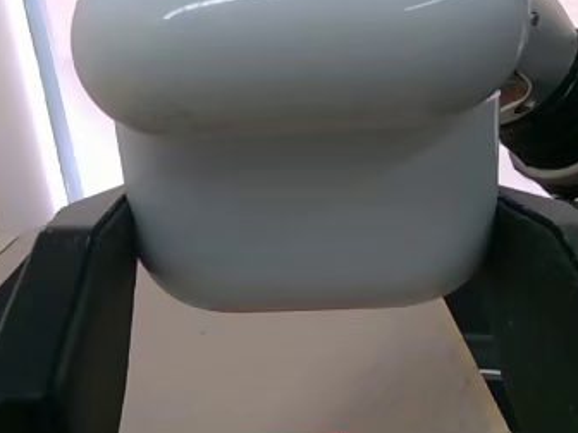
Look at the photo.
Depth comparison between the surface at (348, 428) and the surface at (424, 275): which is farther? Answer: The surface at (348, 428)
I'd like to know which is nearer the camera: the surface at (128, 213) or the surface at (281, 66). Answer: The surface at (281, 66)
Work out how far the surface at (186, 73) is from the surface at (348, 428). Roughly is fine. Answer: Approximately 289 millimetres
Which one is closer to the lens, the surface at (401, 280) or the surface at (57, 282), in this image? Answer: The surface at (57, 282)
